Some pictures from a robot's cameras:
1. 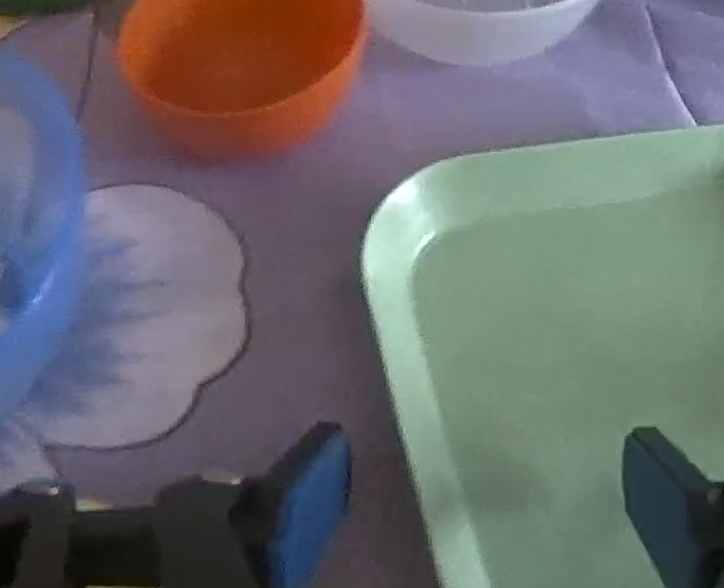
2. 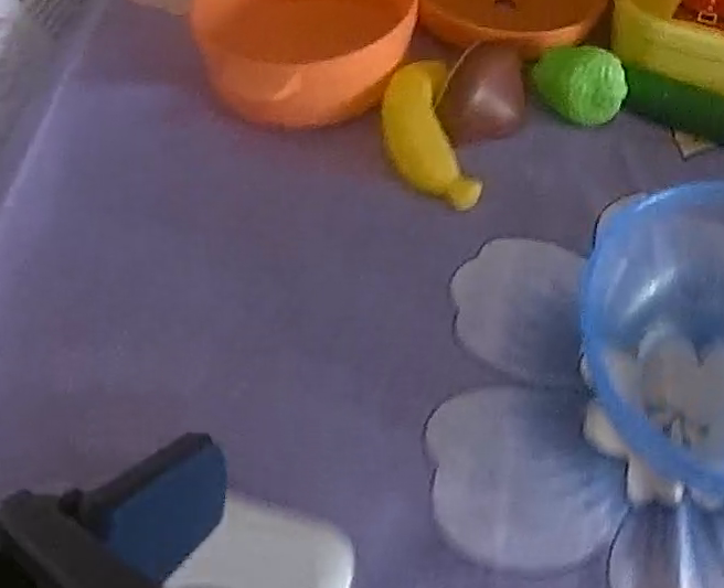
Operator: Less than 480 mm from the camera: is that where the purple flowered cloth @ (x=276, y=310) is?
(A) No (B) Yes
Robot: (B)
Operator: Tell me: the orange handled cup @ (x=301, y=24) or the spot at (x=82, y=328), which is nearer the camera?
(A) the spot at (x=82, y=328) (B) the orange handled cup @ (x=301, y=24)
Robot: (A)
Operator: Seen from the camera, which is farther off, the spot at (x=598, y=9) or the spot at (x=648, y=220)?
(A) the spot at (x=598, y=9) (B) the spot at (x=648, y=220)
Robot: (A)
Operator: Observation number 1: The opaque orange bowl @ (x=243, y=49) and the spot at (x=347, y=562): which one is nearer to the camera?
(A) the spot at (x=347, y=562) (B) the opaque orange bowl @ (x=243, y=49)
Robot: (A)
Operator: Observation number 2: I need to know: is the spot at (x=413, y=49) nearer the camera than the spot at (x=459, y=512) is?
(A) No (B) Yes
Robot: (A)
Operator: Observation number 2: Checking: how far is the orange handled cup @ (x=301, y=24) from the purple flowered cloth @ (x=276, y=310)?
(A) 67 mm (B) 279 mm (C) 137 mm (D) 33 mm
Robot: (C)
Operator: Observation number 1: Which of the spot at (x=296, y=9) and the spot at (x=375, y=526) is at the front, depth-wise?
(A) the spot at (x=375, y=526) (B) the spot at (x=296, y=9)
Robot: (A)
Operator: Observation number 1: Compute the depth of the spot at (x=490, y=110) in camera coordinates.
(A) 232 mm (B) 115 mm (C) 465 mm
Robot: (A)
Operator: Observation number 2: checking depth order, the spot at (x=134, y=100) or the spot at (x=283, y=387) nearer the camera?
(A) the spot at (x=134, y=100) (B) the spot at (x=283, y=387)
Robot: (B)
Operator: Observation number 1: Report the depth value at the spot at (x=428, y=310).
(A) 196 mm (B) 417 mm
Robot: (A)
